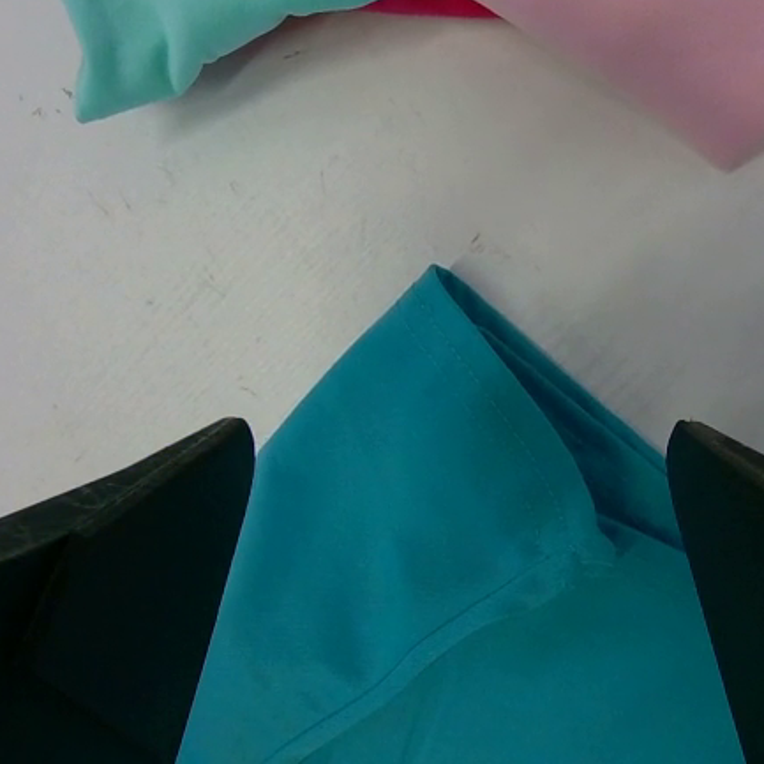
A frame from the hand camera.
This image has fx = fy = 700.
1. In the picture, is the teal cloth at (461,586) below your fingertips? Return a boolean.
true
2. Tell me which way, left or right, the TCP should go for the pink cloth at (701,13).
right
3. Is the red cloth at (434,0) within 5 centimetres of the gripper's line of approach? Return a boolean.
true
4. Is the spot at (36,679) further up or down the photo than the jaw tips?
down
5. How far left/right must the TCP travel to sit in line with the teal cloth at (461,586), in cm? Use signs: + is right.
0.3
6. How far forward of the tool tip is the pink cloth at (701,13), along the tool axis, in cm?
9.6
